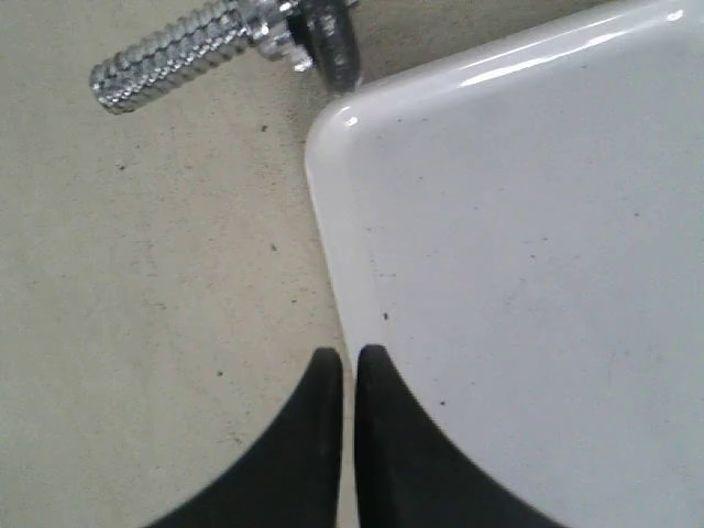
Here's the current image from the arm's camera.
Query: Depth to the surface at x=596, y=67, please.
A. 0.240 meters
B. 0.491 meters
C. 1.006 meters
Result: A. 0.240 meters
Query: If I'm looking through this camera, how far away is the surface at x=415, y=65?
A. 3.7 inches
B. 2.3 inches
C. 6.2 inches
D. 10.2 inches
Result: D. 10.2 inches
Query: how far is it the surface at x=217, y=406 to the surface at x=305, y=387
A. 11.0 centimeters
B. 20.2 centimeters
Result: B. 20.2 centimeters
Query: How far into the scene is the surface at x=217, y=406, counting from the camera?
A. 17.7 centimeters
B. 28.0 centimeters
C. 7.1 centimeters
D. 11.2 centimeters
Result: B. 28.0 centimeters
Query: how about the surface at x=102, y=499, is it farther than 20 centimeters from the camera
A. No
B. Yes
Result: B. Yes
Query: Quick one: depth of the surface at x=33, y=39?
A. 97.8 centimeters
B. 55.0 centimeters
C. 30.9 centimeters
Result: C. 30.9 centimeters
